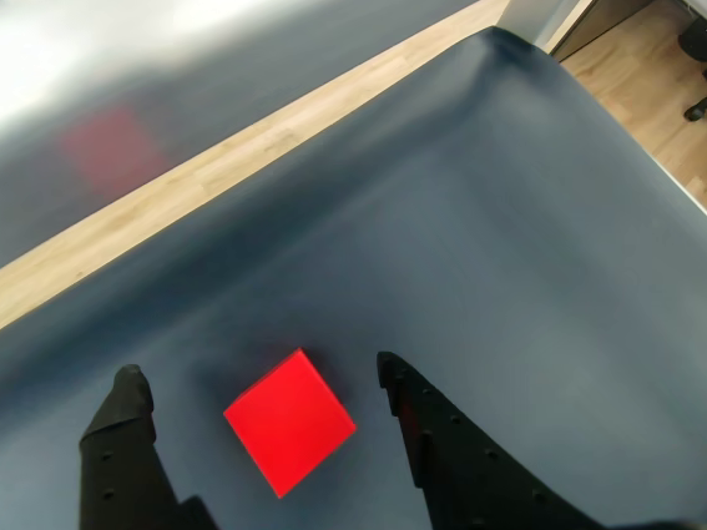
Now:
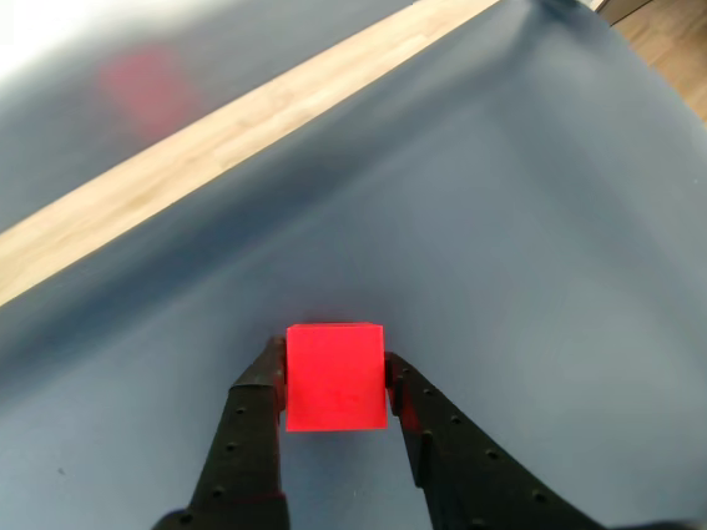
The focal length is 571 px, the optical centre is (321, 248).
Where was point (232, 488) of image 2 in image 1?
on the gripper
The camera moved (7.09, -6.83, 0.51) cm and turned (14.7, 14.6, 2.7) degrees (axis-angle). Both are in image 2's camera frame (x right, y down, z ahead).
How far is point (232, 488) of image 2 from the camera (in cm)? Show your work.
In image 1: it moves with the camera, so can't triangulate
Estimated depth ≈ 8.6 cm
